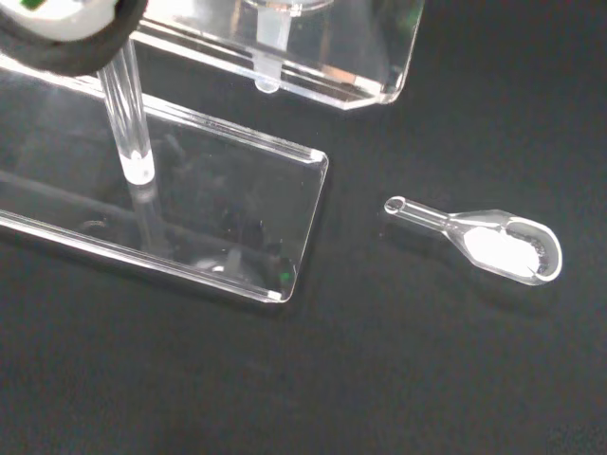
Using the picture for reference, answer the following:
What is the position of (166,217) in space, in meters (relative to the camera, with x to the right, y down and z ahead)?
(-0.077, -0.006, 0.319)

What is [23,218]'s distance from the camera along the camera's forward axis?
1.005 feet

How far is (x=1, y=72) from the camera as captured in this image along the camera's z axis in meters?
0.33

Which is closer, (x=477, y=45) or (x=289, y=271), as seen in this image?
(x=289, y=271)

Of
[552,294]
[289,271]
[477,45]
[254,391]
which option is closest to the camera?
[254,391]

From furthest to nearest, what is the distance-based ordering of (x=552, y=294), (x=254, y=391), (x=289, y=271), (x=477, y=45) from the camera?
(x=477, y=45) > (x=552, y=294) > (x=289, y=271) > (x=254, y=391)

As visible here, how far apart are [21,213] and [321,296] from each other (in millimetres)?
165

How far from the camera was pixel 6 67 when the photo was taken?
335 mm

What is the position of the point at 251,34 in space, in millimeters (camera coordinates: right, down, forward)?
(-14, -51, 152)

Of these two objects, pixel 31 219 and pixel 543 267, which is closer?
pixel 31 219

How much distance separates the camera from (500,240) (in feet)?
1.13

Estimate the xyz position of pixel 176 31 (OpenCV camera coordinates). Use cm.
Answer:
(-3.4, -5.1, 15.2)

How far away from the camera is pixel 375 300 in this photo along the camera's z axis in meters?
0.33

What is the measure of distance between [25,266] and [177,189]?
0.286 feet

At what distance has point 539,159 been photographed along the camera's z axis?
379mm

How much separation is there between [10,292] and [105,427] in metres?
0.08

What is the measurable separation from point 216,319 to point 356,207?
0.10 m

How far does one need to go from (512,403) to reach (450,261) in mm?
84

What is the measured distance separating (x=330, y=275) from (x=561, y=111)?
20.4 centimetres

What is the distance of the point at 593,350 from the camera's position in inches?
13.29

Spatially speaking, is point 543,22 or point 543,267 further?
point 543,22

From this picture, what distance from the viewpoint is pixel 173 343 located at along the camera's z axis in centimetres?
29.8

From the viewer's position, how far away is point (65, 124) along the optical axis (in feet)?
1.08
